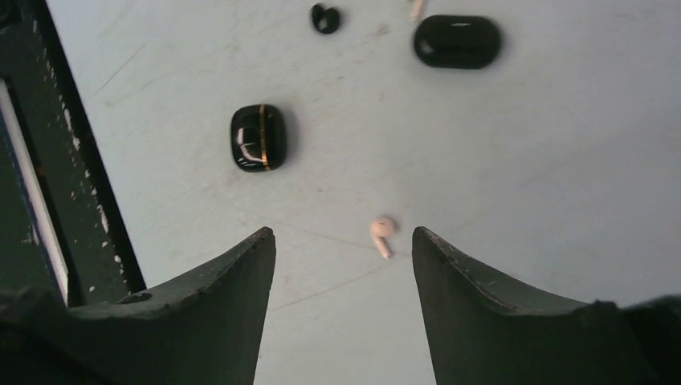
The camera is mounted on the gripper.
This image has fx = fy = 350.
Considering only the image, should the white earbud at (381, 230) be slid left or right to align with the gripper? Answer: left
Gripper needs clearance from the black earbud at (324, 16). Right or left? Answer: right
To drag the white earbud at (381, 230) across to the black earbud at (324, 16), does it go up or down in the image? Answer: up
